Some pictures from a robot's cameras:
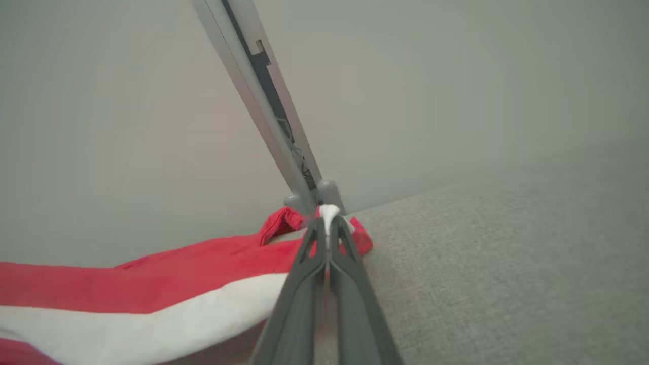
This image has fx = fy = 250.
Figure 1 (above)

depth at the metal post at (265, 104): 41.9 cm
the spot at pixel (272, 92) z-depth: 41.1 cm
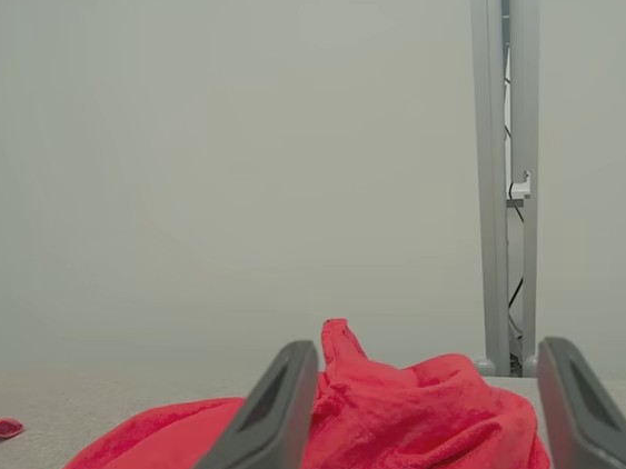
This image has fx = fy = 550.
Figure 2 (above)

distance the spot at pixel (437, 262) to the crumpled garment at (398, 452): 45.0 cm
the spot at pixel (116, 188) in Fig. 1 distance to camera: 47.2 cm
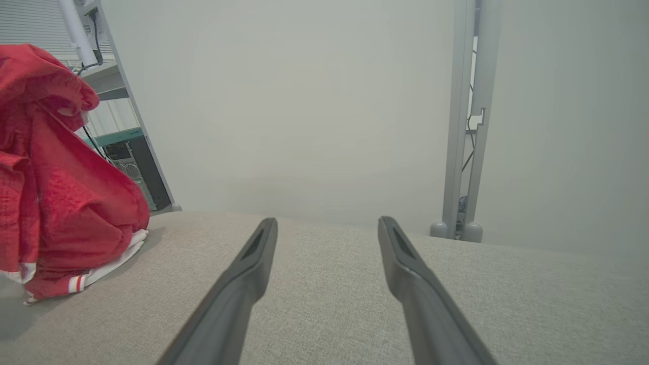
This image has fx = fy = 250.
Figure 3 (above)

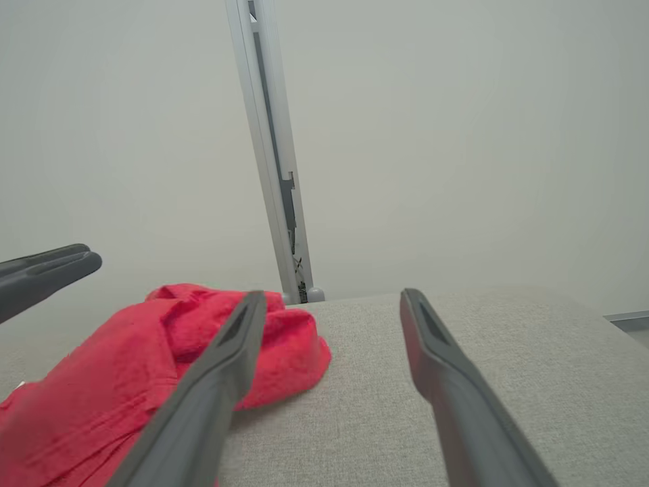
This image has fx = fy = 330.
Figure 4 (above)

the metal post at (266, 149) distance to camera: 64.9 cm
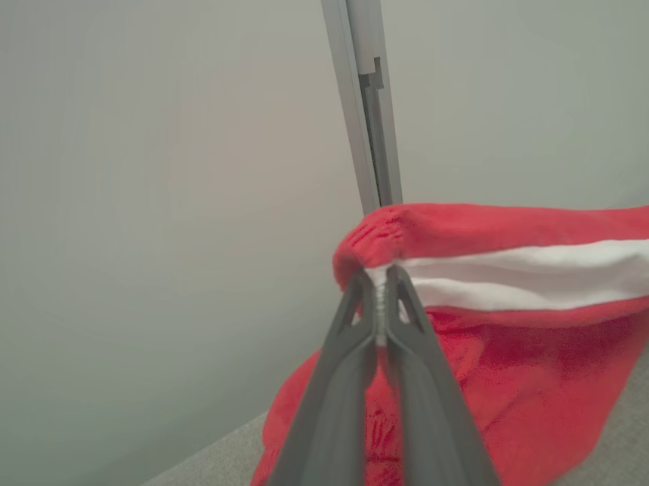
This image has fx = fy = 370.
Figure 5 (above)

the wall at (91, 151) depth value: 34.2 cm
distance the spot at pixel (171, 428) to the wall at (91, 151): 34.3 cm
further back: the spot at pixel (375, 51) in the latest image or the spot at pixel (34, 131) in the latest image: the spot at pixel (375, 51) in the latest image
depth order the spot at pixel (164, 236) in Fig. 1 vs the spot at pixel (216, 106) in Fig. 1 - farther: the spot at pixel (164, 236) in Fig. 1
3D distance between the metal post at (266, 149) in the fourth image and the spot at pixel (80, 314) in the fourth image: 55.3 cm
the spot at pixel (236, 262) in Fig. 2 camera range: 81.9 cm
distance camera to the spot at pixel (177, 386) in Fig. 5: 47.8 cm
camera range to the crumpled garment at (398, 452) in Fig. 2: 30.2 cm
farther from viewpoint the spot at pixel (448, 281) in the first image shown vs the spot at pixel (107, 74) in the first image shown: the spot at pixel (107, 74) in the first image shown
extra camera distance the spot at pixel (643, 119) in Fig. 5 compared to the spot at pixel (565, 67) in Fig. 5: 16.9 cm
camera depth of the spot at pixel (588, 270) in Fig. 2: 66.9 cm
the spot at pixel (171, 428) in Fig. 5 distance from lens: 49.7 cm
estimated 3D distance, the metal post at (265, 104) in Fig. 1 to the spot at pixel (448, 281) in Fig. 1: 36.9 cm
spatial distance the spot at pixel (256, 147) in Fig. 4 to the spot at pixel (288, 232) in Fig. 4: 18.5 cm
